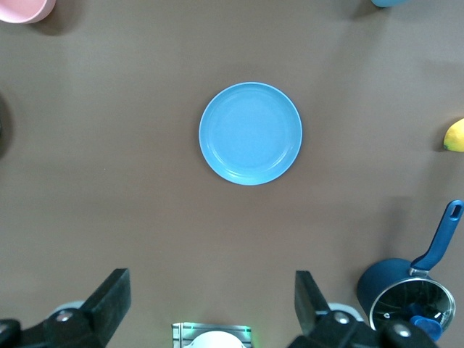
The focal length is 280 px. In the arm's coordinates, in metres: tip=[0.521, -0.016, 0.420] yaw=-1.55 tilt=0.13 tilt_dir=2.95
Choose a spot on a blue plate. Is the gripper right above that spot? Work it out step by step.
Blue plate: at (250, 132)
Where the gripper would land: (232, 154)
Offset right in the picture ~ 0.037 m
Offset up in the picture ~ 0.044 m
Picture right, in the arm's axes = (cos(yaw), sin(yaw)) = (cos(-1.55), sin(-1.55)) = (0.021, -1.000)
Picture up, in the arm's axes = (-sin(yaw), cos(yaw)) = (1.000, 0.021)
Move = offset right * picture right + offset up * picture up = 0.037 * (0.021, -1.000) + 0.044 * (1.000, 0.021) = (0.045, -0.036) m
New position = tip + move = (0.521, -0.016) + (0.045, -0.036) = (0.566, -0.052) m
Length of the move = sqrt(0.045**2 + (-0.036)**2) = 0.058 m
Lined up (within 0.02 m)? 0.058 >= 0.02, so no
